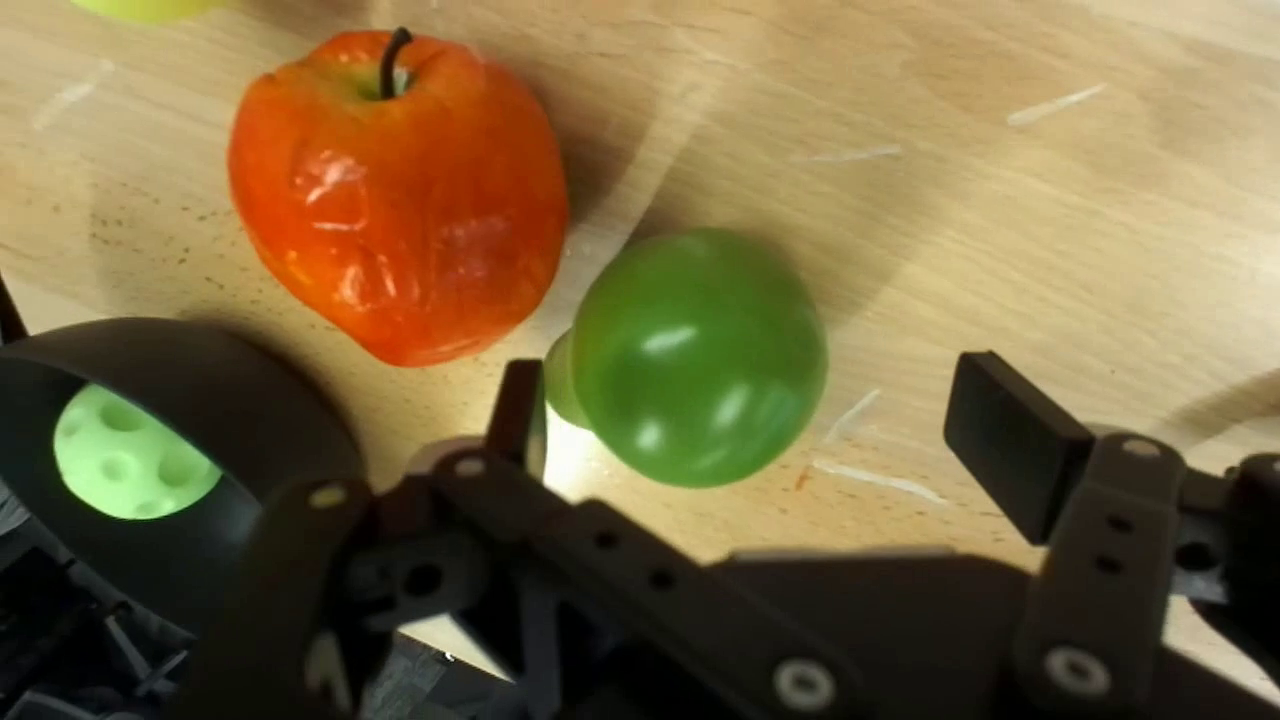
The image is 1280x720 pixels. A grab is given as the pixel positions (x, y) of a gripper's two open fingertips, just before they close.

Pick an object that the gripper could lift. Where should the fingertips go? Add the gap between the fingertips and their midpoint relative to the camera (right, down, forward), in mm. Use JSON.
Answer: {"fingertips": [[558, 264], [859, 419]], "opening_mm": 87, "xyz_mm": [15, -3, 188]}

